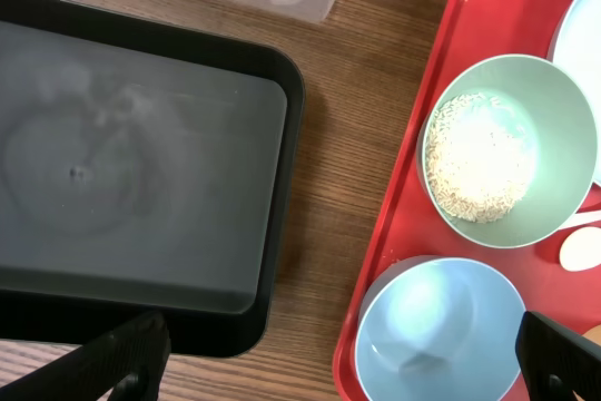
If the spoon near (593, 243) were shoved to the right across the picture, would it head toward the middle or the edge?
the edge
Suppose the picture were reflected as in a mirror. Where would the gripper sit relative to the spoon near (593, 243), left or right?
right
